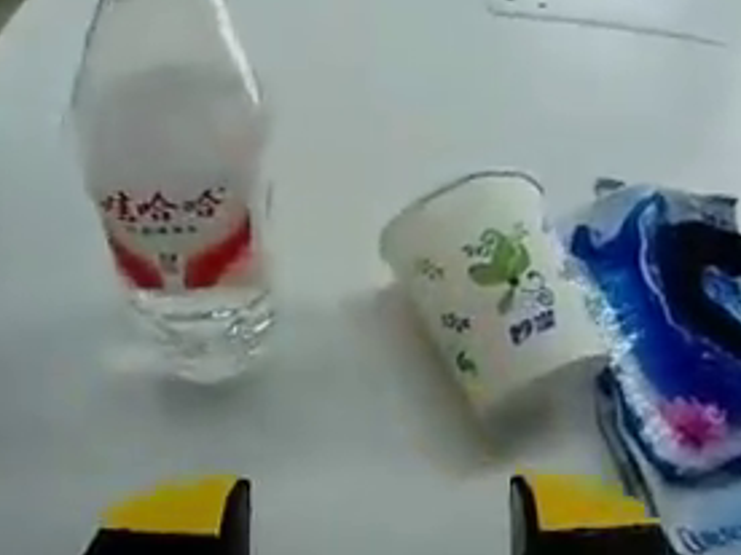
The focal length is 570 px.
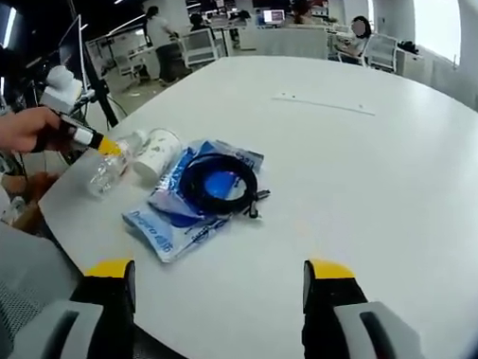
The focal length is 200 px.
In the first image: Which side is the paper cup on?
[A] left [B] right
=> [B] right
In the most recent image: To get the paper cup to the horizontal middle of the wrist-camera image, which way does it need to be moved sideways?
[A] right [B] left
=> [A] right
